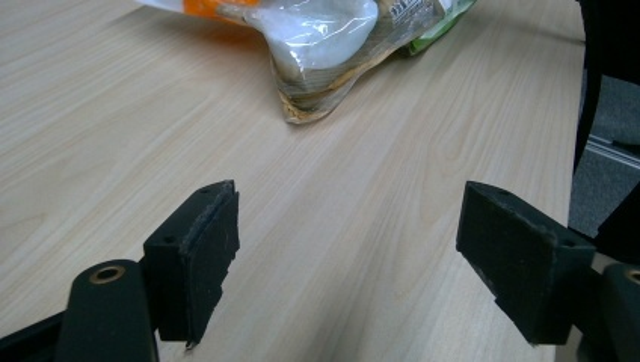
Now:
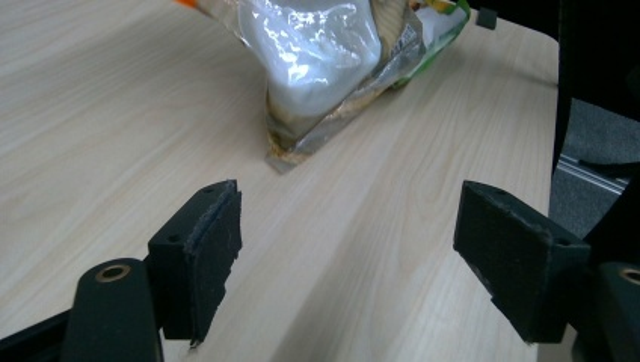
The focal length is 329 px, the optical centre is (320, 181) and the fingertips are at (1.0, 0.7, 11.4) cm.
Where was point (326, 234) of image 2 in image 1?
[348, 190]
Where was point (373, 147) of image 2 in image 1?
[393, 109]
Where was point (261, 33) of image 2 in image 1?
out of view
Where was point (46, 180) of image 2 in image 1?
[88, 145]
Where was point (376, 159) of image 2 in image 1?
[396, 120]
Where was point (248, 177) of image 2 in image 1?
[272, 139]
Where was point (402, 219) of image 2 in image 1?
[422, 176]
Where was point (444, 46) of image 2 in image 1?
[464, 11]
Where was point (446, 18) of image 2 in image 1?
out of view
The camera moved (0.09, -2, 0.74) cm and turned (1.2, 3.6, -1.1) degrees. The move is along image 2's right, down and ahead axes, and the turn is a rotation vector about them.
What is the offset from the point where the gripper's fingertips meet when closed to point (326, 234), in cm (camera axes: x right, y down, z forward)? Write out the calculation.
Same point in image 1: (348, 190)
Lens distortion: small
Corrected for the turn = (348, 190) rotated by (-1.2, -3.6, 1.1) degrees = (327, 197)
Parallax in y = 197 - 234 = -37 px
Pixels from centre = 197 - 181 = 16 px
Depth = (focal length · move down - pixels from centre · move ahead) / parallax = (329 · (-2) - 16 · 0.74) / (-37) = (-658 - 11.84) / (-37) = -669.84 / (-37) = 18.1 cm
Right of the camera = (x - centre x) · depth / focal length = (326 - 320) · 18.1 / 329 = 0.3 cm
Down from the camera = (y - centre y) · depth / focal length = (234 - 181) · 18.1 / 329 = 2.9 cm
From the fingertips = (right, down, depth) - fingertips = (0.3, 2.9, 18.1) - (1.0, 0.7, 11.4) = (-0.7, 2.2, 6.7) cm
Between the fingers? no
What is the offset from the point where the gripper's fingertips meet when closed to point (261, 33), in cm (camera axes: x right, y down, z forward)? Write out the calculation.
Same point in image 1: out of view, so can't triangulate
Depth ≈ 17.0 cm
Right of the camera = (x - centre x) · depth / focal length = (261 - 320) · 17.0 / 329 = -3.0 cm
Down from the camera = (y - centre y) · depth / focal length = (33 - 181) · 17.0 / 329 = -7.6 cm
From the fingertips = (right, down, depth) - fingertips = (-3.0, -7.6, 17.0) - (1.0, 0.7, 11.4) = (-4.0, -8.3, 5.6) cm
Between the fingers? no
